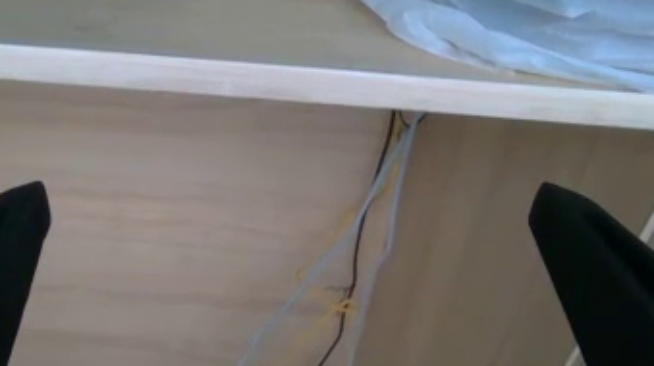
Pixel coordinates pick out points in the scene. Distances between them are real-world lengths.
[request] Distance, the spot at (328, 178) to the spot at (614, 245)? A rough figure will do.
[reply] About 764 millimetres.
[request] Taking the spot at (614, 245) as the reference, how far behind it is the spot at (647, 135) in depth? A rough figure will do.
[reply] About 292 millimetres.
[request] Can you tell me whether the spot at (413, 155) or the spot at (573, 158) is closer to the camera?
[reply] The spot at (573, 158).
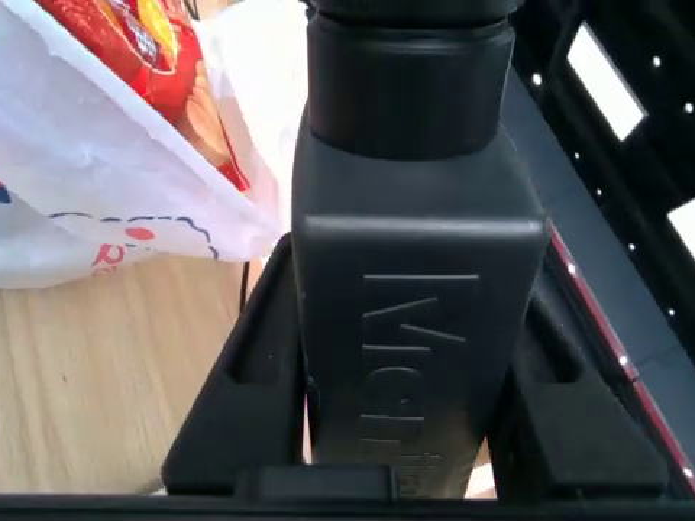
[request] Distance, the spot at (170, 356) to the spot at (432, 93)? A rough figure will do.
[reply] About 275 millimetres.
[request] Taking the spot at (432, 93) as the reference, how far behind it is the spot at (52, 87) in depth? A rough figure will do.
[reply] About 87 millimetres.
[request] Can you tell me whether the spot at (194, 311) or the spot at (533, 212) is closer to the camera?
[reply] The spot at (533, 212).
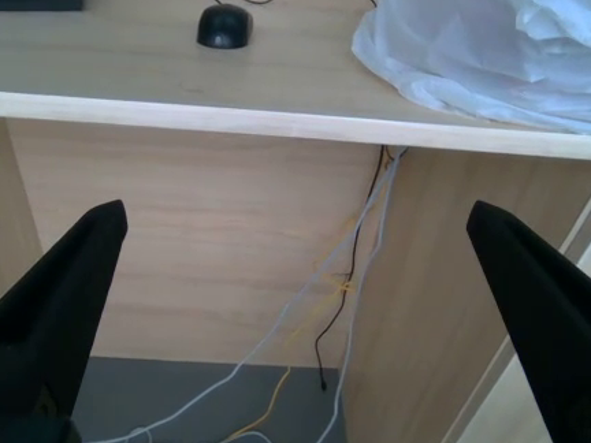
[request] Distance, the spot at (259, 397) to the spot at (283, 384)? A rough figure will do.
[reply] About 72 millimetres.
[request] Can you tell me whether the spot at (259, 397) or the spot at (424, 38) is closer to the camera?
[reply] The spot at (424, 38).
